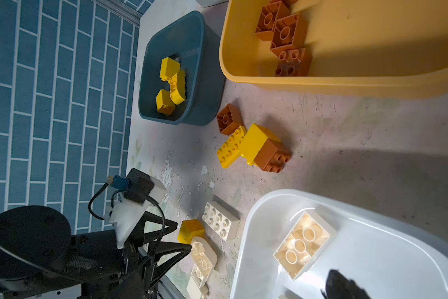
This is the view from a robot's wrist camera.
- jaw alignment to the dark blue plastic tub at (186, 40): left by 0.084 m; up by 0.142 m
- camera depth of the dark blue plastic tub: 0.378 m
